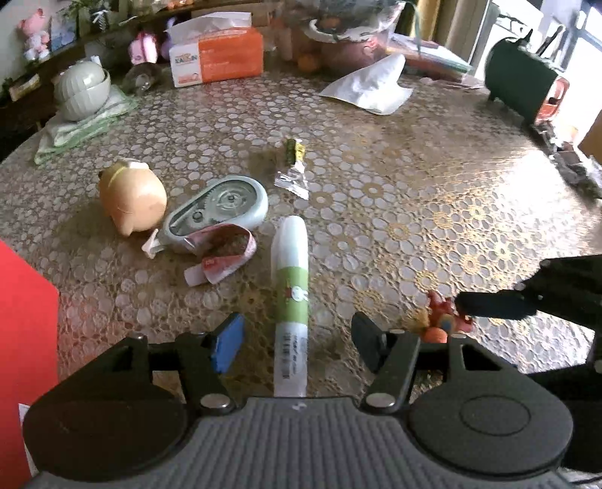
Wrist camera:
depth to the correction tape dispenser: 20.0cm
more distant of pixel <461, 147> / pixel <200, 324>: pixel <461, 147>
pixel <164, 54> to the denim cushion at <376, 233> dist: can't see any denim cushion
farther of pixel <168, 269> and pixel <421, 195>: pixel <421, 195>
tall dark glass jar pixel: not in view
